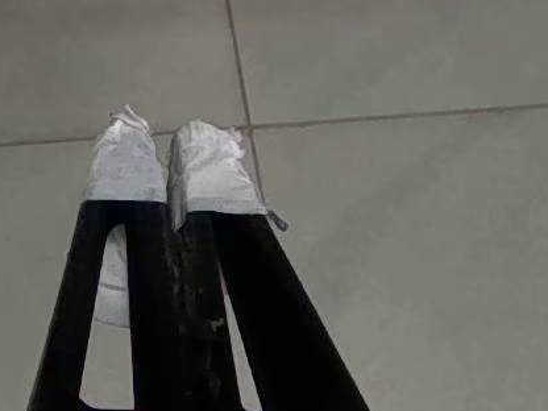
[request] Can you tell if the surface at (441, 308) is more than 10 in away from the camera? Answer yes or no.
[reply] yes
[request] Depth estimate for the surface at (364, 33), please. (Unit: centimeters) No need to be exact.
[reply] 85 cm
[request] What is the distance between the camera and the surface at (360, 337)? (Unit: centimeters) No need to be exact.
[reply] 73 cm
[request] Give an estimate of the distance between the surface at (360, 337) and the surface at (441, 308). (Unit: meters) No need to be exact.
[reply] 0.07 m
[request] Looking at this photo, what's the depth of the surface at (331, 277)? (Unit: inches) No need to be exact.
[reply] 30 in
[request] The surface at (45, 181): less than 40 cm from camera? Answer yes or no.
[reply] no
